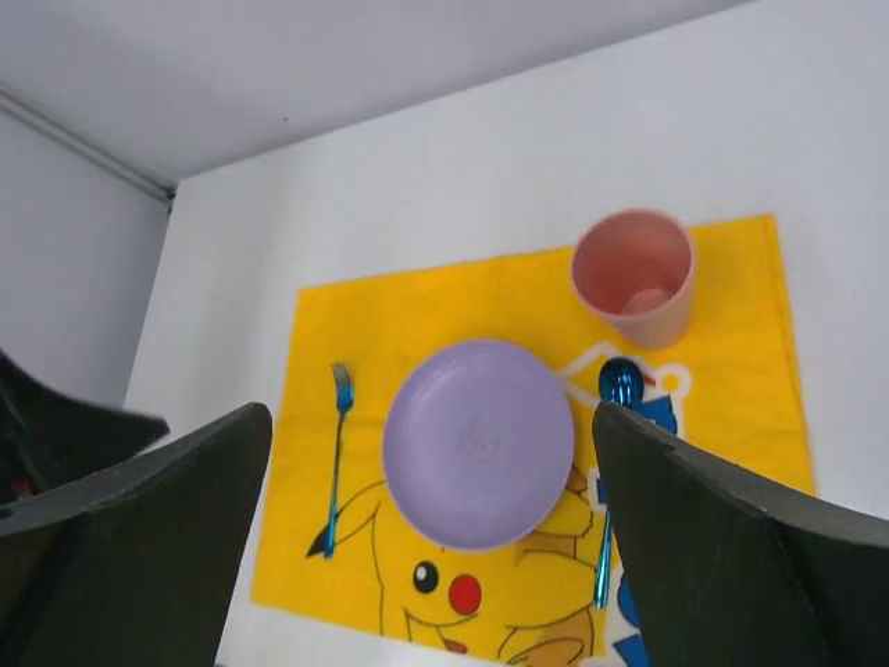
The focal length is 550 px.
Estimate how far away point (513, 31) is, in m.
0.616
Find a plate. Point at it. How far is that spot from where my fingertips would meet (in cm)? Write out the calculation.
Where the fingertips would meet: pixel (430, 412), depth ≈ 14.9 cm
Plate: pixel (479, 442), depth ≈ 53.1 cm
Ahead = object depth - fingertip depth = 53.1 - 14.9 = 38.2 cm
Right of the fingertips ≈ 3.8 cm
Down from the fingertips ≈ 8.2 cm
Straight-line distance = sqrt(ahead^2 + right^2 + down^2) = sqrt(38.2^2 + 3.8^2 + 8.2^2) = 39.3 cm
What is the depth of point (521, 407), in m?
0.518
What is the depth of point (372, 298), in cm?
65.4
